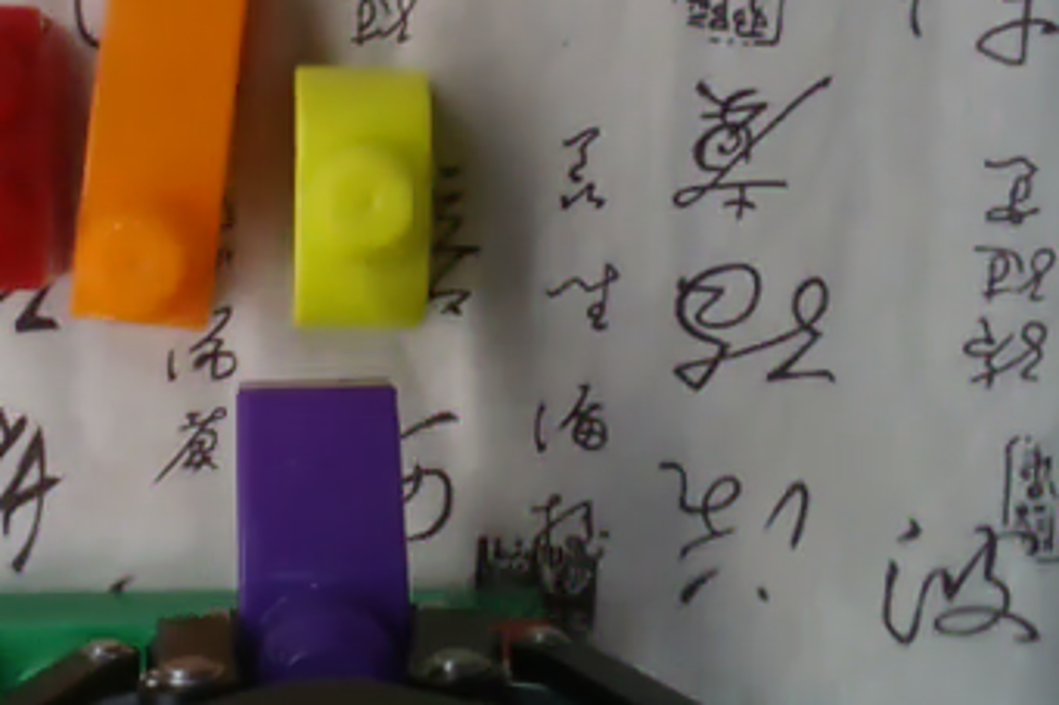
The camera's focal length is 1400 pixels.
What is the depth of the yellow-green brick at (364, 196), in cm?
31.8
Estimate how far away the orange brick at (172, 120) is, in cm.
30.3
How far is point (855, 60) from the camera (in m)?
0.352
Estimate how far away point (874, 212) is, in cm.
35.4
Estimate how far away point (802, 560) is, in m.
0.358
